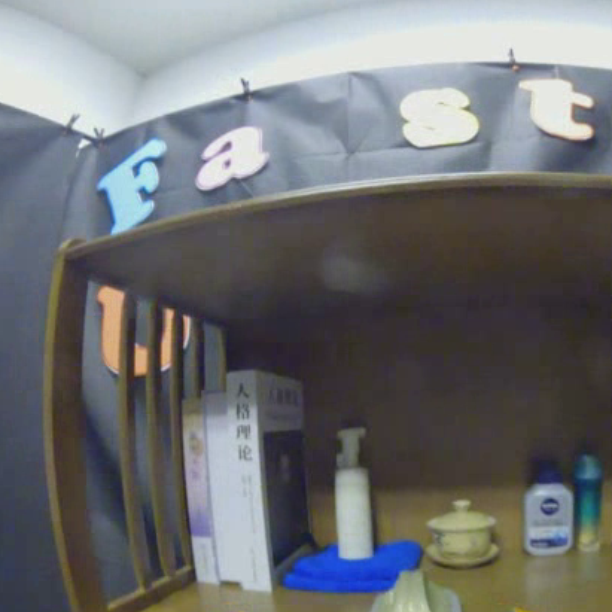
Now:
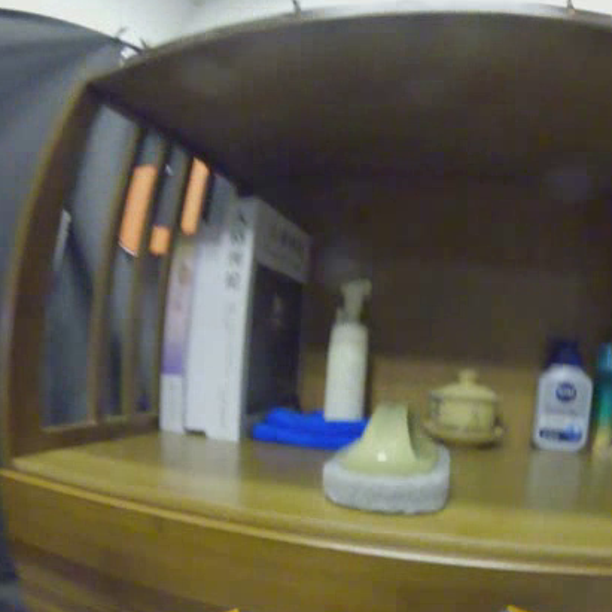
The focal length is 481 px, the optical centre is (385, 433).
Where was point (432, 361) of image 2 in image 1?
[428, 490]
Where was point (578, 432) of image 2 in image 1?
[564, 537]
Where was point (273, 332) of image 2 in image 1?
[284, 487]
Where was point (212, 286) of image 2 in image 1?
[225, 457]
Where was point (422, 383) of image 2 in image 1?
[422, 512]
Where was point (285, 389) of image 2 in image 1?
[300, 530]
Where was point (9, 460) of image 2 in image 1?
out of view
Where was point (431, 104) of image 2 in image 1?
[401, 260]
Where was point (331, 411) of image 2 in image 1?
[345, 550]
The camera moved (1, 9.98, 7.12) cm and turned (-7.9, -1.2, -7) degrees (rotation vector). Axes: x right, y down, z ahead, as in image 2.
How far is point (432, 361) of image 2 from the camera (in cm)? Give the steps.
Match in image 1: (428, 490)
Lens distortion: too large to triangulate
Estimated depth: about 55.9 cm
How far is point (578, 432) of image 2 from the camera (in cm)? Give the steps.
Match in image 1: (564, 537)
Lens distortion: too large to triangulate
Estimated depth: about 50.3 cm
